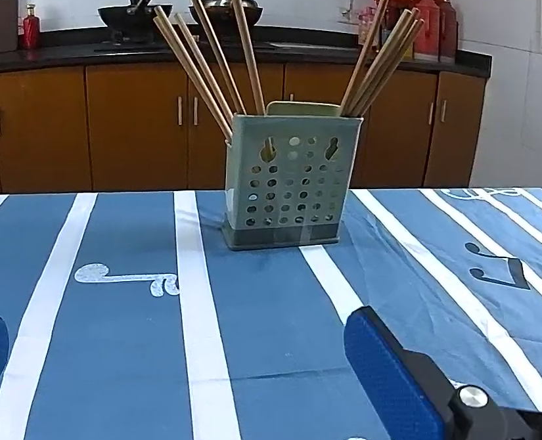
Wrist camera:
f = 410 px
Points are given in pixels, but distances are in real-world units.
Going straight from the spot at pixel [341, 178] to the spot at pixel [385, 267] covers 10.6 centimeters.
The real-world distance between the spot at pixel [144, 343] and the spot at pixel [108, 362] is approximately 3.4 centimeters.
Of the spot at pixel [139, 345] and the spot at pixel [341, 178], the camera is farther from the spot at pixel [341, 178].
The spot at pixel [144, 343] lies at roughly 28.7 centimeters from the camera.
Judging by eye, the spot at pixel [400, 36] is 34.5 centimeters from the camera.
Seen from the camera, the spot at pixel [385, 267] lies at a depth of 42.5 centimeters.
